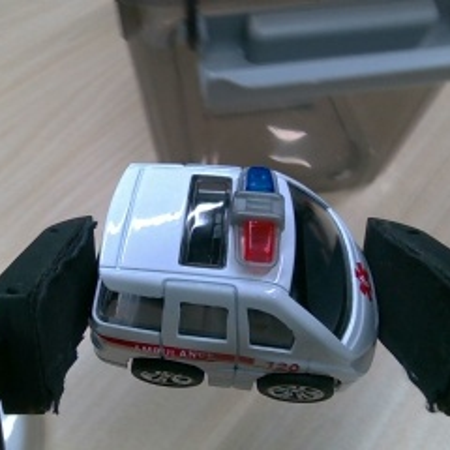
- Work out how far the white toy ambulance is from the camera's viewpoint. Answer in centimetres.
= 7.7
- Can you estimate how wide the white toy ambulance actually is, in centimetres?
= 5.8
